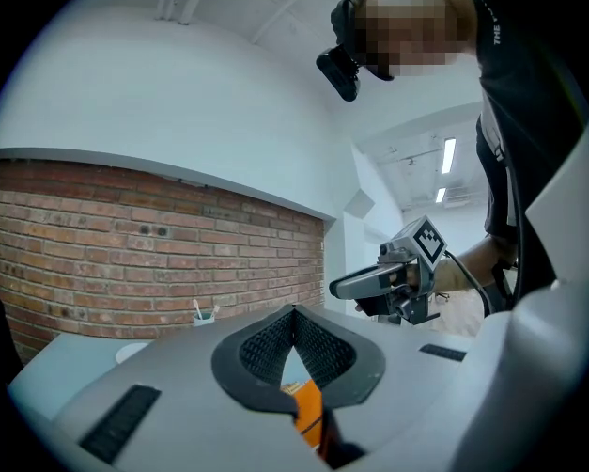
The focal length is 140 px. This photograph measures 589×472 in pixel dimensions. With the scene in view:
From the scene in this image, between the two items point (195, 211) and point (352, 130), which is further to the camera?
point (352, 130)

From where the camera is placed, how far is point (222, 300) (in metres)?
0.58

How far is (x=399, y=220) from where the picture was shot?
399.3cm

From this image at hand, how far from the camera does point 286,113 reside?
841 mm

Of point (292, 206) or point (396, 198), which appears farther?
point (396, 198)

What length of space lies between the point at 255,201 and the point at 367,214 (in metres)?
1.47

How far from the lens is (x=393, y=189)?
139.41 inches

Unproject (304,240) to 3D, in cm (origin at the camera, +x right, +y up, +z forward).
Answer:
(7.4, -3.0, 101.1)

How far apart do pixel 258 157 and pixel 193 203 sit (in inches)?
14.94

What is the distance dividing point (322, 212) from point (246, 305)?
74.4 cm

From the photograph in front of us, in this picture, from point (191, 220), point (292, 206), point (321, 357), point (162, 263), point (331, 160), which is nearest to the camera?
point (321, 357)

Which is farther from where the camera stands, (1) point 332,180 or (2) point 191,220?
(1) point 332,180

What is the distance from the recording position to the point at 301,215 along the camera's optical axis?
3.321 feet

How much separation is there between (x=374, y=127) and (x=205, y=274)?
1658mm

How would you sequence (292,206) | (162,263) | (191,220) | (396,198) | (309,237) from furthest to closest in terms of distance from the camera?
(396,198) → (309,237) → (292,206) → (191,220) → (162,263)

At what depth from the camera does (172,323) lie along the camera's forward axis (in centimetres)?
41.6

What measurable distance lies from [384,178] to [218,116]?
3.69m

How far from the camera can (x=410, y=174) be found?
2.86 meters

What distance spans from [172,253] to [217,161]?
1.375ft

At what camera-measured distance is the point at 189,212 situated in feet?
1.73

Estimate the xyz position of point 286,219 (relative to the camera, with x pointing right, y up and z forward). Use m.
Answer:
(-0.049, 0.107, 0.917)

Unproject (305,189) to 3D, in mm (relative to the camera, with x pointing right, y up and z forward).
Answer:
(71, 292, 865)

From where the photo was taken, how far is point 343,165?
1.06 m
